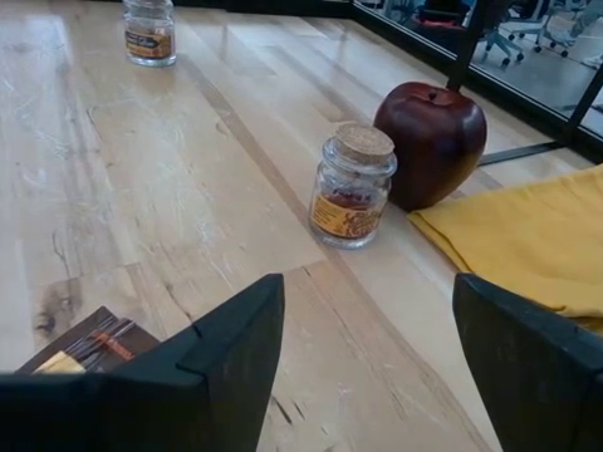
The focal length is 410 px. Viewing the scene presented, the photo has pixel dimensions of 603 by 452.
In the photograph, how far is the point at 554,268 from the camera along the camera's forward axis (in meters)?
0.230

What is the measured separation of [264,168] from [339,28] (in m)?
0.395

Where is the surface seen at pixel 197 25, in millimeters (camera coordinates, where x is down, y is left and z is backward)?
(-232, 119, -481)

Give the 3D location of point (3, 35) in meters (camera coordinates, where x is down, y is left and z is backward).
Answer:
(-0.164, 0.255, -0.371)

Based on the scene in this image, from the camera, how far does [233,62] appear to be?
1.349ft

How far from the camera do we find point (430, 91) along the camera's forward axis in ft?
0.762

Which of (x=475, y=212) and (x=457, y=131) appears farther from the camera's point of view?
(x=475, y=212)

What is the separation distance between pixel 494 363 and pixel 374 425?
0.280 ft

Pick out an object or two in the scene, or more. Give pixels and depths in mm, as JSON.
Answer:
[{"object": "dark red apple", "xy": [434, 142], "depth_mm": 218}, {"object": "jar", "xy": [353, 185], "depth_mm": 203}, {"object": "yellow cloth", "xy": [575, 239], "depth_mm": 255}]

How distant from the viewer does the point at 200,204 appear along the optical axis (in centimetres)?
23.9

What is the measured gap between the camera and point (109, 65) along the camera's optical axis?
1.180 feet

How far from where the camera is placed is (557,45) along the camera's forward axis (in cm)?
368.0

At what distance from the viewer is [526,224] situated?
0.854ft

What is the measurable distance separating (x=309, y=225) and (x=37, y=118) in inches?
7.73

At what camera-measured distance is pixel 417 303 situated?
204 mm

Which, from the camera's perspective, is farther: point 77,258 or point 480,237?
point 480,237

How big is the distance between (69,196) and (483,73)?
437 mm

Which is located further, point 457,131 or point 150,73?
point 150,73
